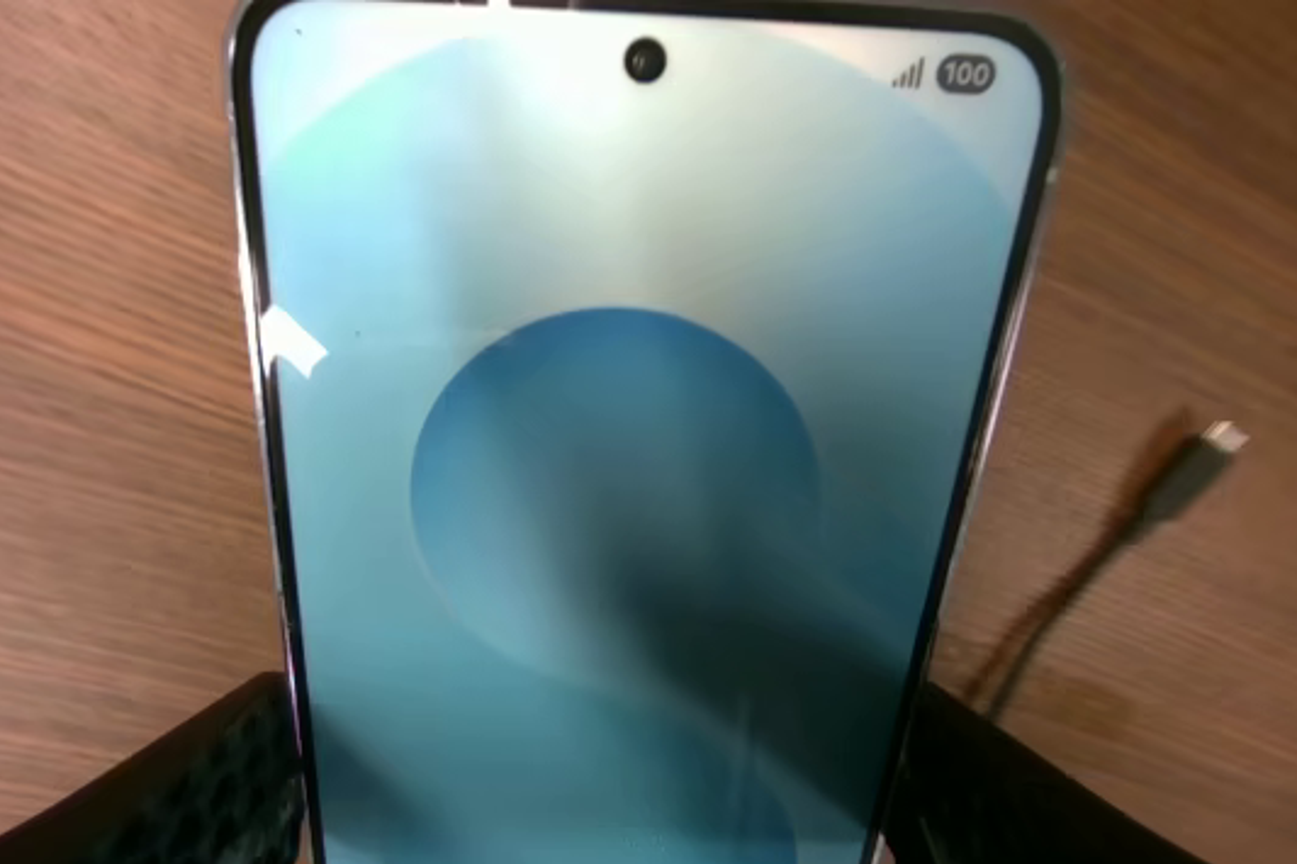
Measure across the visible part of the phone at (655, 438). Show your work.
Actual span ≈ 7.0 cm
Endpoints: (264, 438), (984, 438)
Apparent span = 984 − 264 = 720 px
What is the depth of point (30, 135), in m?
0.16
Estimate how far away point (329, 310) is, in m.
0.07
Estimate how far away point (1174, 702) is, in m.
0.24
